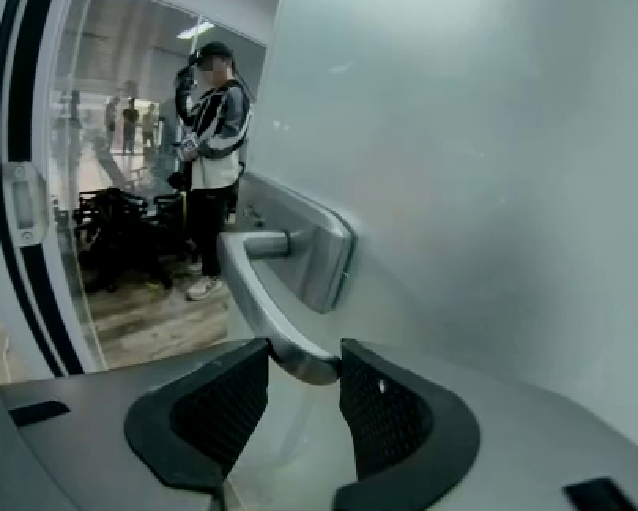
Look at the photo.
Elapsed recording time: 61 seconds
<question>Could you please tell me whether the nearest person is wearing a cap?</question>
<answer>Yes, a dark cap.</answer>
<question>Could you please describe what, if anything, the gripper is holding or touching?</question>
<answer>The gripper's black jaws appear to be closing around the end of a silver metal door handle.</answer>
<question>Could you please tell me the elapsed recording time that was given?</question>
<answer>The elapsed recording time given is 61 seconds.</answer>
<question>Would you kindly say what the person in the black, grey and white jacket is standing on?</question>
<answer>The person is standing on a wood-look floor.</answer>
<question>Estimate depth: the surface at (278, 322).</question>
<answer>10.8 cm from the camera.</answer>
